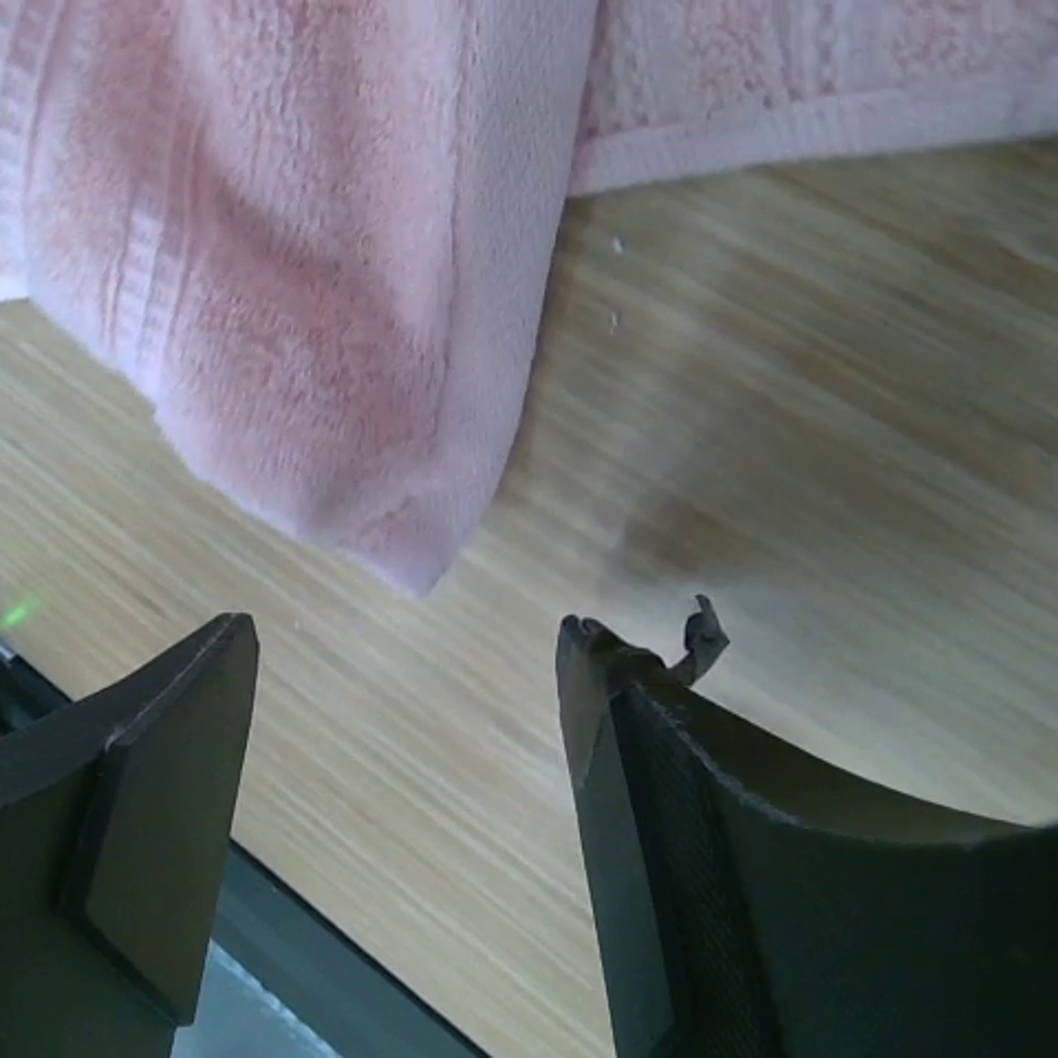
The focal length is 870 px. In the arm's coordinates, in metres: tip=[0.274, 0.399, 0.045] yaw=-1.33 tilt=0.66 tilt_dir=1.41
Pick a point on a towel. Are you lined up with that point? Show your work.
Towel: pixel (281, 208)
Going straight down, the gripper lands at: (489, 552)
Gap right in the picture ≈ -0.027 m
Gap up in the picture ≈ 0.065 m
Picture right, in the arm's axes = (cos(yaw), sin(yaw)) = (cos(-1.33), sin(-1.33)) = (0.238, -0.971)
Picture up, in the arm's axes = (-sin(yaw), cos(yaw)) = (0.971, 0.238)
Move = gap right × picture right + gap up × picture up = -0.027 × (0.238, -0.971) + 0.065 × (0.971, 0.238) = (0.057, 0.042) m
Target = tip + move = (0.274, 0.399) + (0.057, 0.042) = (0.331, 0.441) m
Distance to move = √(0.057² + 0.042²) = 0.071 m
Lined up (within 0.02 m)? 0.071 ≥ 0.02, so no
